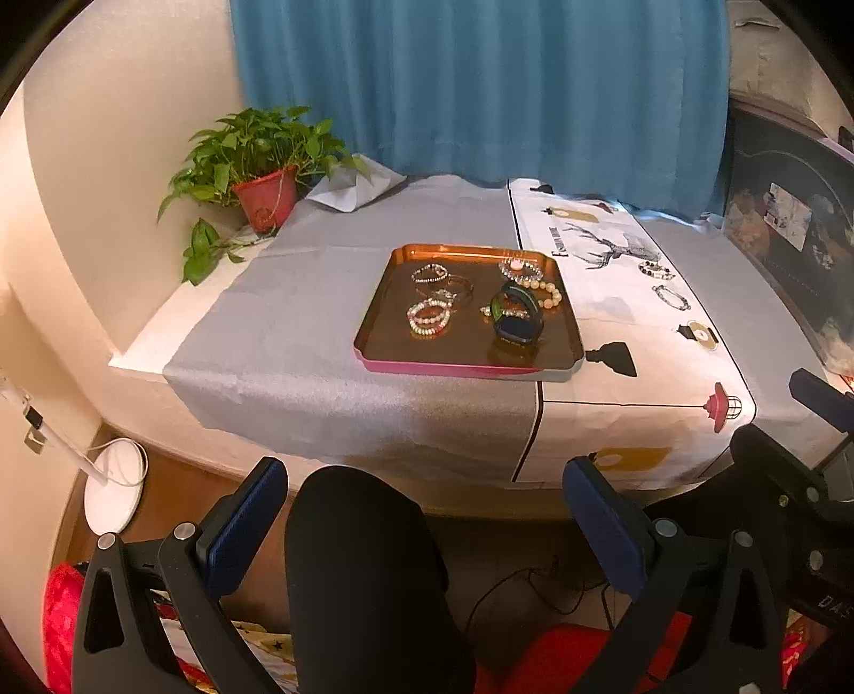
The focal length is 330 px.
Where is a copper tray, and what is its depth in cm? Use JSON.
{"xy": [469, 350], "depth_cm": 35.9}
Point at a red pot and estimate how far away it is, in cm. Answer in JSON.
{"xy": [268, 198], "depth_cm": 56.9}
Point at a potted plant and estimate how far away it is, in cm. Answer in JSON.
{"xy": [262, 160], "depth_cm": 52.9}
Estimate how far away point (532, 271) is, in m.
0.46
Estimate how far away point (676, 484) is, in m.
0.37
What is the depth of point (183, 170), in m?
0.46
